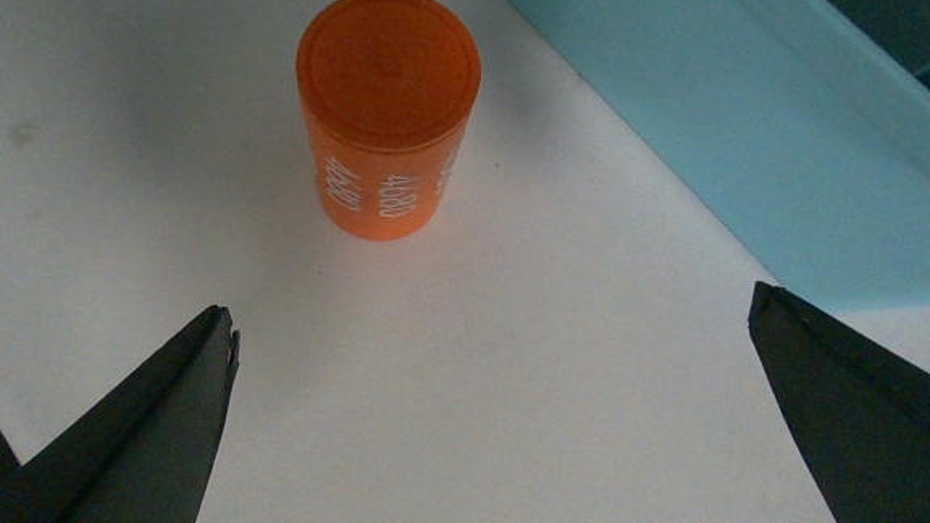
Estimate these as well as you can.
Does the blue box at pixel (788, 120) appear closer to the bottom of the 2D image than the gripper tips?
no
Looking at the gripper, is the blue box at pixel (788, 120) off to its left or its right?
right
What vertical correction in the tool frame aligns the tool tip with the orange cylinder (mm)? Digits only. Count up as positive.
11
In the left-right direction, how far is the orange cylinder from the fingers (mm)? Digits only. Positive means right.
-15
